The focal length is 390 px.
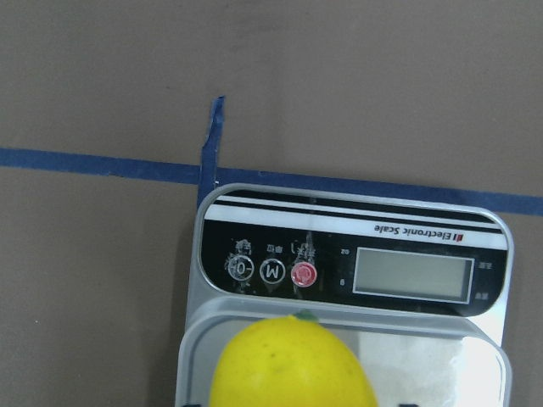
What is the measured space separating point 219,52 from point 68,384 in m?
0.188

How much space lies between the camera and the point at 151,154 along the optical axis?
0.198m

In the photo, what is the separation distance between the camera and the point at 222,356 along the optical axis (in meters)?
0.153

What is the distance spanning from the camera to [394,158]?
198mm

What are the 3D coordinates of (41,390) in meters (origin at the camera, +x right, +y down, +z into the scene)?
(-0.121, 0.097, 0.205)

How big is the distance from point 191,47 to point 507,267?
18.3 centimetres

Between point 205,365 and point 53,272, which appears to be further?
point 53,272

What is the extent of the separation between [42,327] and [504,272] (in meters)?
0.229

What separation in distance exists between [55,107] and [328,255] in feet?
0.502

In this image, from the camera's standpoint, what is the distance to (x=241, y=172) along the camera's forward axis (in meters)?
0.198

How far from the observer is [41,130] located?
19.7 cm

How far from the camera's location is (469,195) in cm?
19.9

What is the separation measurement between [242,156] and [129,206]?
0.205 ft

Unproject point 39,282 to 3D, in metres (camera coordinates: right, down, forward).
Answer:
(-0.119, 0.040, 0.202)

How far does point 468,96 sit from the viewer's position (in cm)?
19.7

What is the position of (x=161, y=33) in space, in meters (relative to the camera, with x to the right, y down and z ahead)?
(-0.054, -0.085, 0.195)

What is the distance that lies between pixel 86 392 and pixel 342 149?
7.17 inches

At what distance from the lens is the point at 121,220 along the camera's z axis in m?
0.200

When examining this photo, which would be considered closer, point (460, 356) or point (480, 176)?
point (460, 356)

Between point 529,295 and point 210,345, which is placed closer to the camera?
point 210,345

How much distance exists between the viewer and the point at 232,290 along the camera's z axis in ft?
0.593
